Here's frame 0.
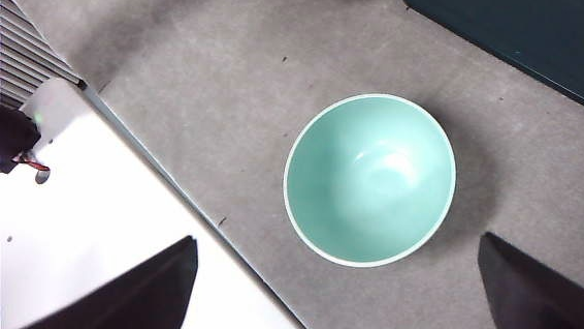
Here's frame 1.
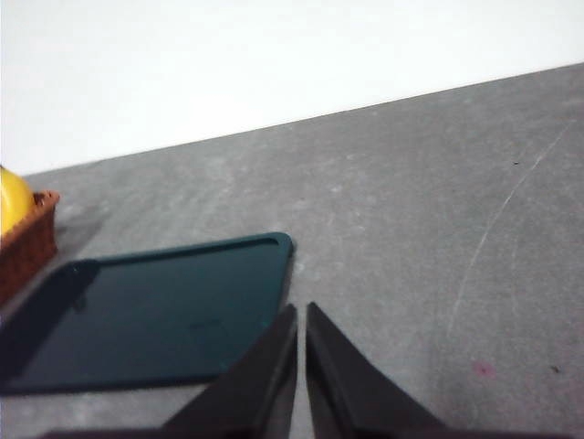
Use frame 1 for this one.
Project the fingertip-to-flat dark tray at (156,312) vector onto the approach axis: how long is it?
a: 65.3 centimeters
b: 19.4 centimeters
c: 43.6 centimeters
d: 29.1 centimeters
b

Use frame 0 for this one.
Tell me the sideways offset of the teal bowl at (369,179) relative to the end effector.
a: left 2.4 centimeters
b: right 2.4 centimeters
b

